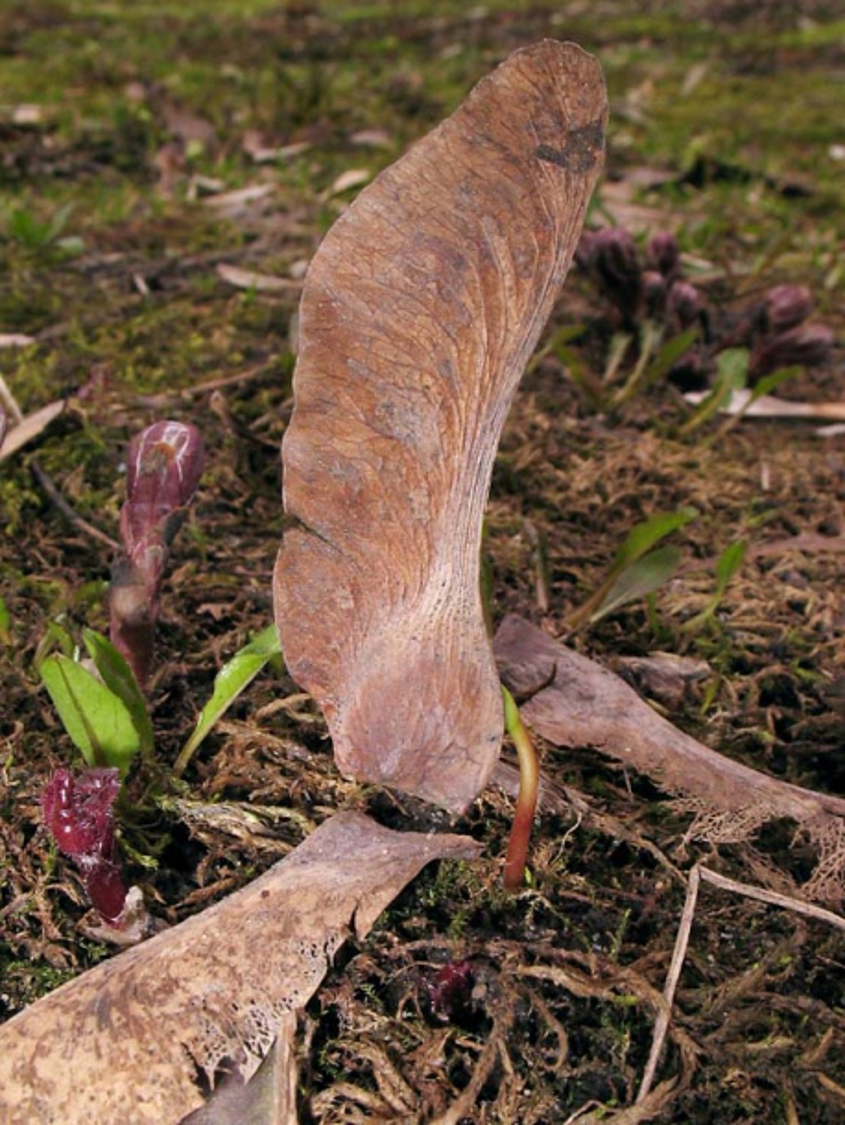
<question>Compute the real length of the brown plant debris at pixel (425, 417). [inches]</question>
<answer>1.6</answer>
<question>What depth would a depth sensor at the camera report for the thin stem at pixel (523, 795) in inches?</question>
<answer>4.0</answer>
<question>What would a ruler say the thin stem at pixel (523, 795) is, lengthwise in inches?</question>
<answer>0.4</answer>
